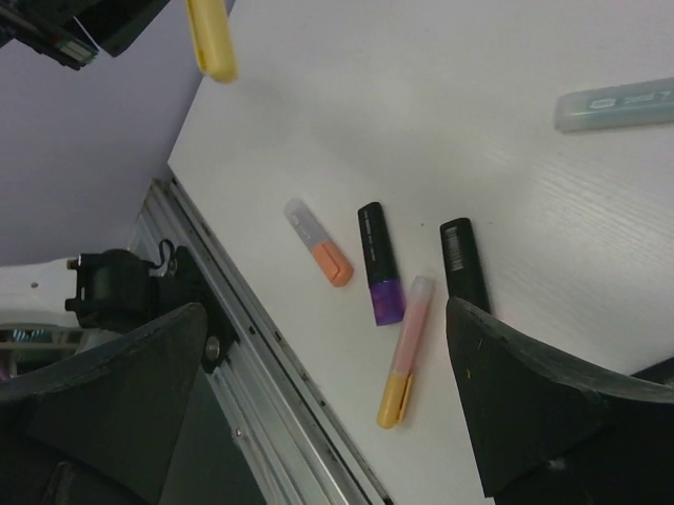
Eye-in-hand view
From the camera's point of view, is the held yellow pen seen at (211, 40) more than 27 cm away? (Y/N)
N.
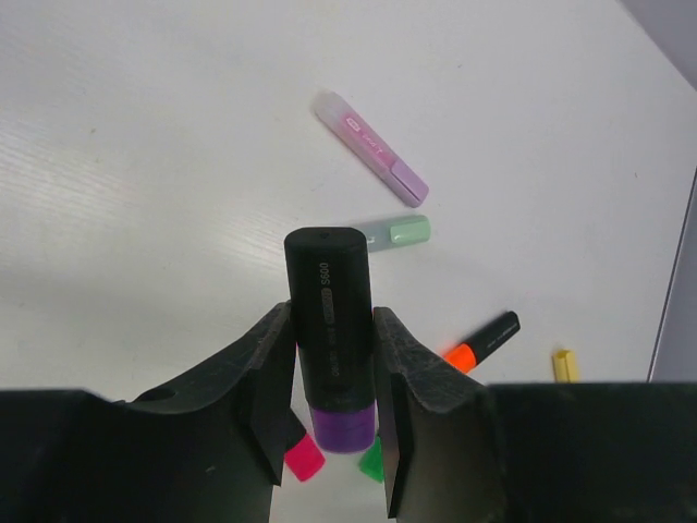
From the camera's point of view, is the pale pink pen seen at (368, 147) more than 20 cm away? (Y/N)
Y.
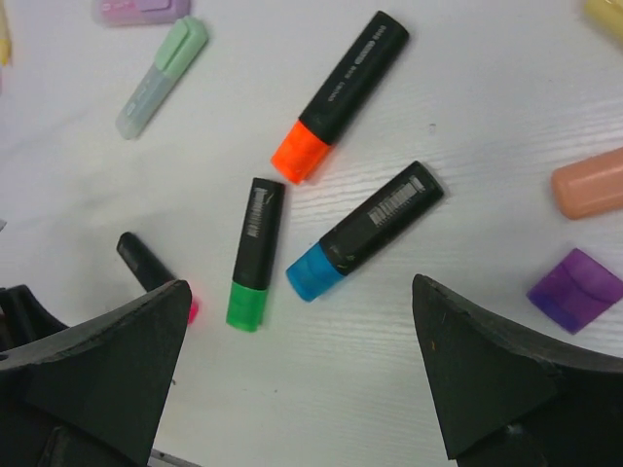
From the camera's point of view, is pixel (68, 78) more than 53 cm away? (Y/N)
N.
